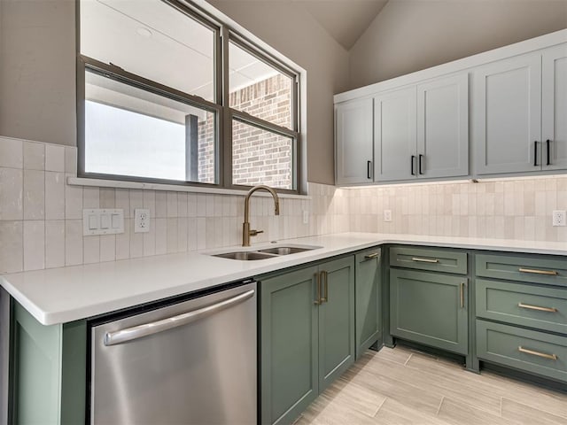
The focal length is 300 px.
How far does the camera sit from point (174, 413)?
0.94 metres

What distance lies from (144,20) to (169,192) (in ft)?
3.47

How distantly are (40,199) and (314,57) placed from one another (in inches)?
98.5

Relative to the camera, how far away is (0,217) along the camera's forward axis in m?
1.12

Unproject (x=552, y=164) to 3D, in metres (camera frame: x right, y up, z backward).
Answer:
(1.81, 0.33, -2.00)

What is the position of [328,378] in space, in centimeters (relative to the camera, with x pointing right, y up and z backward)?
(26, -96, -172)

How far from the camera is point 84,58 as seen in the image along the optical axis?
1380mm

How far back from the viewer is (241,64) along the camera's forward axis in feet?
7.54

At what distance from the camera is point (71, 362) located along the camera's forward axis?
2.44 ft

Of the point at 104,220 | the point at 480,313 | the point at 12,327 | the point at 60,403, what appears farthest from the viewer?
the point at 480,313

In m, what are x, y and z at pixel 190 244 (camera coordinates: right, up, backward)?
(-0.55, -0.19, -1.75)

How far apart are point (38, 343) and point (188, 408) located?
0.50 metres

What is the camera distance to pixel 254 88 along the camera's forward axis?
8.16 feet

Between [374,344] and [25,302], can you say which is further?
[374,344]

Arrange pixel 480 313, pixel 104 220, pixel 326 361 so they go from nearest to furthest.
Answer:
pixel 104 220 → pixel 326 361 → pixel 480 313

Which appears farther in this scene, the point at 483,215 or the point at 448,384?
the point at 483,215

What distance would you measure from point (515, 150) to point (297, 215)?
167cm

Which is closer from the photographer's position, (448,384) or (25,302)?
(25,302)

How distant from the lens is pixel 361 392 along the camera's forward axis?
184cm

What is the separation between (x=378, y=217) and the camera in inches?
123

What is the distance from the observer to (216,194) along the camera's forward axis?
1902 mm

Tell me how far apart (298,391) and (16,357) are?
3.87 feet

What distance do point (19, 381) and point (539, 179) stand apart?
10.8 feet
